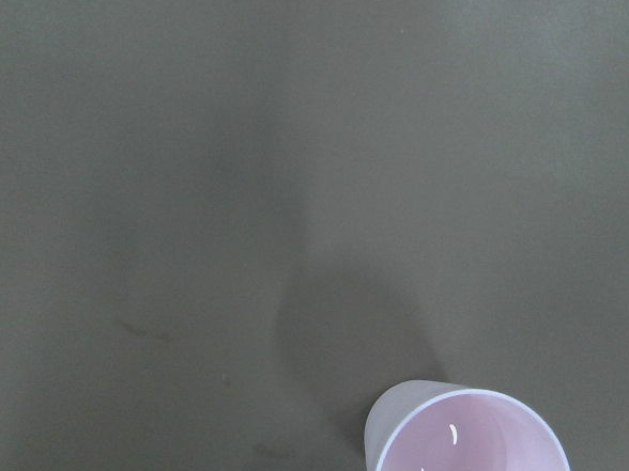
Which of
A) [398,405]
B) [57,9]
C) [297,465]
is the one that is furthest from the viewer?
[57,9]

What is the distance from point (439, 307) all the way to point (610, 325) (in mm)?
100

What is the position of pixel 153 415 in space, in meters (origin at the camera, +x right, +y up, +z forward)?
(-0.082, -0.092, 0.256)

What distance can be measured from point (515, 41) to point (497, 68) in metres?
0.021

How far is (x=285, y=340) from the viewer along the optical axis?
264 millimetres

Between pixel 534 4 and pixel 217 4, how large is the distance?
7.39 inches

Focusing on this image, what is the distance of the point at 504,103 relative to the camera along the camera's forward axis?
0.288 meters

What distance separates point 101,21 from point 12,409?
21.1cm

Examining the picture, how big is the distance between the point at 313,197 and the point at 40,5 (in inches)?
7.27

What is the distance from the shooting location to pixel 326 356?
264 millimetres

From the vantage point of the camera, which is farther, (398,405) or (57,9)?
(57,9)

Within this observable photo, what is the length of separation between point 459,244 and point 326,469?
0.140 meters

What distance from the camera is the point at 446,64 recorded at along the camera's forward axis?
11.35 inches

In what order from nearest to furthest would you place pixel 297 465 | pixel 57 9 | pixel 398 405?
pixel 398 405 → pixel 297 465 → pixel 57 9

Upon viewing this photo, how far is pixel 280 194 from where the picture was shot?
0.273 meters

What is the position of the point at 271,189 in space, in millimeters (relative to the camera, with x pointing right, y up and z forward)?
(-24, 25, 273)

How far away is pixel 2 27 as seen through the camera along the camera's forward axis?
0.901 ft

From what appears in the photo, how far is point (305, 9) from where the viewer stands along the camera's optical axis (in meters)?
0.287

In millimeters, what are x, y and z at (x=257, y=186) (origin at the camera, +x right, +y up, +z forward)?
(-31, 27, 273)

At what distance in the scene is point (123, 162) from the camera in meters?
0.270

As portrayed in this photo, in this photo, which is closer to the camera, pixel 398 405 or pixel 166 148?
pixel 398 405

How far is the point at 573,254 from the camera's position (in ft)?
0.918
